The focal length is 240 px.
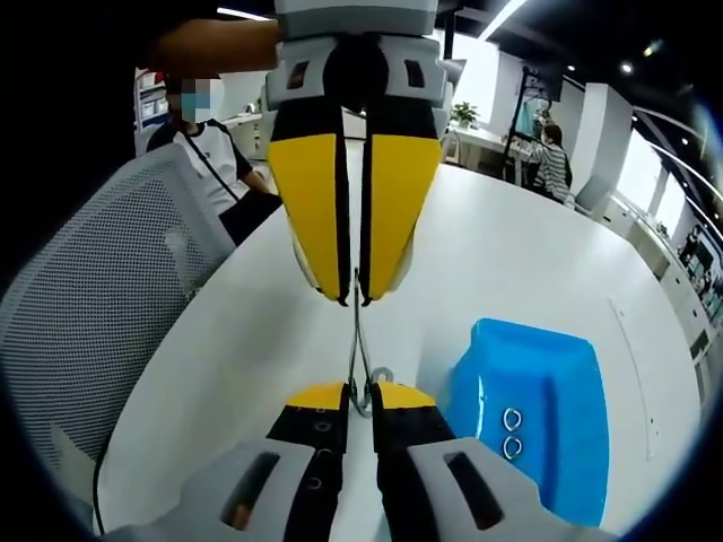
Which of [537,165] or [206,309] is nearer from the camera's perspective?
[206,309]

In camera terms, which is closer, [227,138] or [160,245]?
[160,245]

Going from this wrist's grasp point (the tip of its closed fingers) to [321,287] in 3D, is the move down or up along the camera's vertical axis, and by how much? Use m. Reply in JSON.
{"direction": "up", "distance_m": 0.059}

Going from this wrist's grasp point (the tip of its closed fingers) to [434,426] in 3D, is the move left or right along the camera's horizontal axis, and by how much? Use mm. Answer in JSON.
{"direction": "right", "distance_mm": 21}

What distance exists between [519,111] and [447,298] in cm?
183.3

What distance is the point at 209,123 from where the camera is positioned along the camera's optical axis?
633mm

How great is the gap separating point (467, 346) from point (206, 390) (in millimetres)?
215

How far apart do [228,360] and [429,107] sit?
202 mm

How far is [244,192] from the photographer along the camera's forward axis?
0.801m

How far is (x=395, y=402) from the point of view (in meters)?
0.087

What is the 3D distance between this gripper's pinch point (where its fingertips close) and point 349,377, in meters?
0.030

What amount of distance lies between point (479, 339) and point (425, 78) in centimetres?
13.8

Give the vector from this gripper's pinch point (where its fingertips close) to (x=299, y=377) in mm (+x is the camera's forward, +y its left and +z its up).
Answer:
(32, 49, -11)

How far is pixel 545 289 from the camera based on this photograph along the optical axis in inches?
9.67

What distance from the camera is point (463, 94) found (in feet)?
9.189

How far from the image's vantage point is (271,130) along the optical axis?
68 mm

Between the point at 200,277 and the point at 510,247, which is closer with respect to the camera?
the point at 200,277

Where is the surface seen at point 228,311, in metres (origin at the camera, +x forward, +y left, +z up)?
(0.194, 0.124, -0.032)

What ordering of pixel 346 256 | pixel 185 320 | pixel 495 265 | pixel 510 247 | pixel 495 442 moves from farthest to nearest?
pixel 510 247 → pixel 495 265 → pixel 185 320 → pixel 495 442 → pixel 346 256

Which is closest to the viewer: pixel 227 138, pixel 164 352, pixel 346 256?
pixel 346 256

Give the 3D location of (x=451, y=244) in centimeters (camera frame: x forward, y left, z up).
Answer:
(29.6, -11.5, 4.2)

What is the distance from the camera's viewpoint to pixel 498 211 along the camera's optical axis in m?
0.402

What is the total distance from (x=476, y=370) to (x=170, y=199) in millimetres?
315

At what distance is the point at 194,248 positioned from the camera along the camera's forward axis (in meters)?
0.222

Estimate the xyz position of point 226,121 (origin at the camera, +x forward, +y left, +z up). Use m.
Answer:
(2.183, 1.725, 1.959)

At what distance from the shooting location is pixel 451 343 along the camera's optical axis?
187mm
